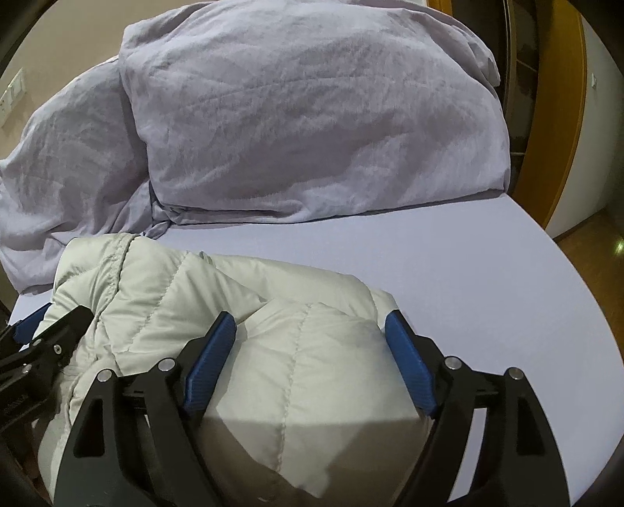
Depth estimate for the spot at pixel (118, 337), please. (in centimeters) Around 8.3 cm.
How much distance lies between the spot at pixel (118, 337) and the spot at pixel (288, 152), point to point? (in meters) ~0.226 m
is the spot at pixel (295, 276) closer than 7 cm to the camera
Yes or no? No
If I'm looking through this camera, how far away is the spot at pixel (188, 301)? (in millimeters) 108 mm, roughly.
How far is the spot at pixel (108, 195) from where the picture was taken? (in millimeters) 267 mm, roughly.
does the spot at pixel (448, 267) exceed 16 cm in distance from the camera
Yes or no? Yes
